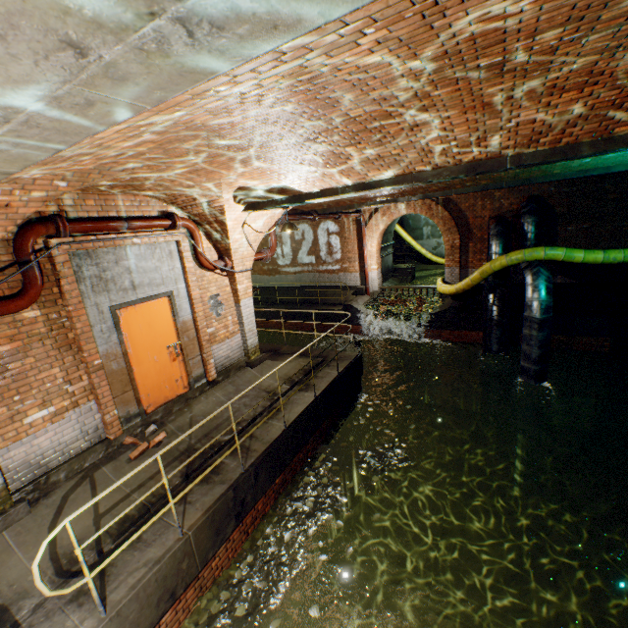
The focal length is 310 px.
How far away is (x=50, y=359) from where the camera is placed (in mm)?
4754

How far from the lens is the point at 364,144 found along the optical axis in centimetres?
388

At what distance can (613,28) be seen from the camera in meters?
1.97

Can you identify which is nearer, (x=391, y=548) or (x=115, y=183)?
(x=115, y=183)

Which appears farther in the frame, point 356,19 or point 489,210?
point 489,210

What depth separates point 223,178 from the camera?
4984mm

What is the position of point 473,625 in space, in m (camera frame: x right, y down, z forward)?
(3.59, 7.02, 7.08)

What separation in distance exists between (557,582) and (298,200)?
11.1m

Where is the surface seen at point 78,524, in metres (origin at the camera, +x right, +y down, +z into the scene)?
(-3.31, 2.95, 4.40)

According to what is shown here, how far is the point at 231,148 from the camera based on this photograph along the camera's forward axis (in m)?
3.61

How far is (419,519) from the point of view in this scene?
31.3 feet

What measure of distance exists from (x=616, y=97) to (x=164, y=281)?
6.84 m

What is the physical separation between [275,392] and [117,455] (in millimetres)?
3296

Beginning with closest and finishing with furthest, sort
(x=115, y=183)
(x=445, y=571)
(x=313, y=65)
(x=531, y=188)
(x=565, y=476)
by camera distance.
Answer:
(x=313, y=65) → (x=115, y=183) → (x=445, y=571) → (x=565, y=476) → (x=531, y=188)

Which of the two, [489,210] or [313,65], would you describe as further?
[489,210]

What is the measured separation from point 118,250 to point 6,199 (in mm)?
2142

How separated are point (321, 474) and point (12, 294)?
6.92 meters

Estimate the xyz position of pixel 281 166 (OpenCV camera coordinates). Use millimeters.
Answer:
(-475, -2135, 4539)

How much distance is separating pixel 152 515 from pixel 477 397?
486 inches

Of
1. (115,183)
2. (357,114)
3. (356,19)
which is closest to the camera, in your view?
(356,19)

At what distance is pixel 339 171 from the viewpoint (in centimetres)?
476

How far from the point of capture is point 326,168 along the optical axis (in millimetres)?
4641

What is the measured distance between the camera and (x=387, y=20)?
1336 millimetres
